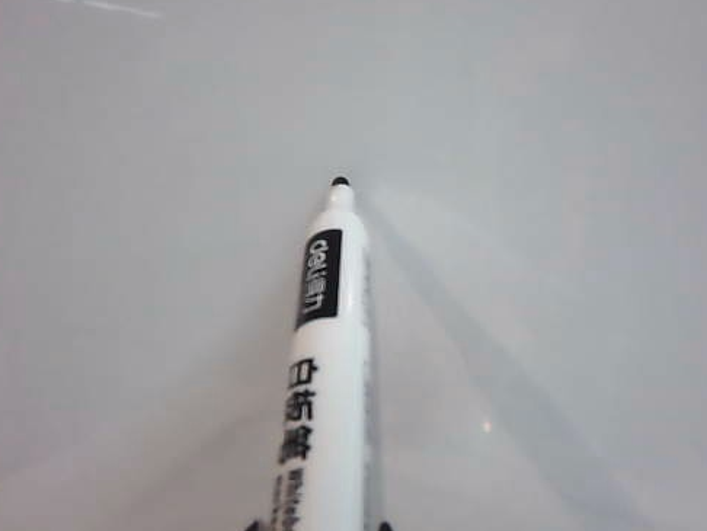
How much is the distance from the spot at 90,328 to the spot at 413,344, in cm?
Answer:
About 11.9 centimeters apart.
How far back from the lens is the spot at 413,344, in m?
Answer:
0.176 meters.
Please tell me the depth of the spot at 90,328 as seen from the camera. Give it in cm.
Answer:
Somewhere near 23.1 centimeters.
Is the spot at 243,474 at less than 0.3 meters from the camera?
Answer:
yes
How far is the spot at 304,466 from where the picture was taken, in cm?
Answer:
It's 9.6 centimeters away.
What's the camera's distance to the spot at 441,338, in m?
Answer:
The camera is 0.172 meters from the spot at 441,338.
